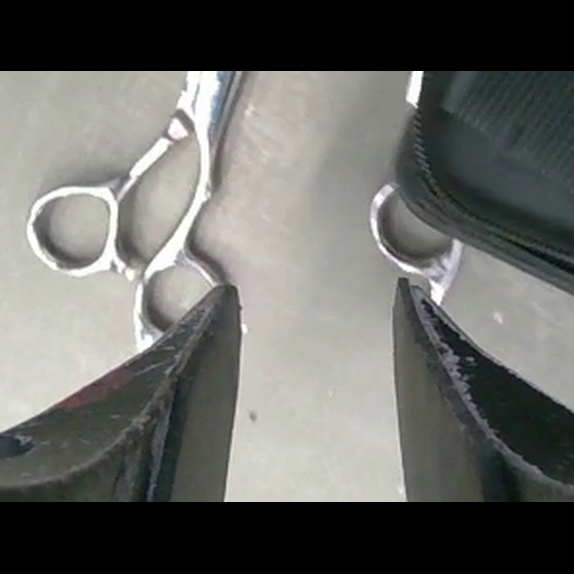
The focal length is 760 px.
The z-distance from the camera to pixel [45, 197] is 20 cm.
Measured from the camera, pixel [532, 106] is 16 cm away.
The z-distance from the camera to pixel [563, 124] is 16 cm.
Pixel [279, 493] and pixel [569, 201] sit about 12 cm from each other.
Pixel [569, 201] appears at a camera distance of 16 cm.
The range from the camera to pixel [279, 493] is 23 cm.
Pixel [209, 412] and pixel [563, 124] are 10 cm apart.
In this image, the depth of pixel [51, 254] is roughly 21 cm.
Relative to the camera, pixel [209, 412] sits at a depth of 11 cm.
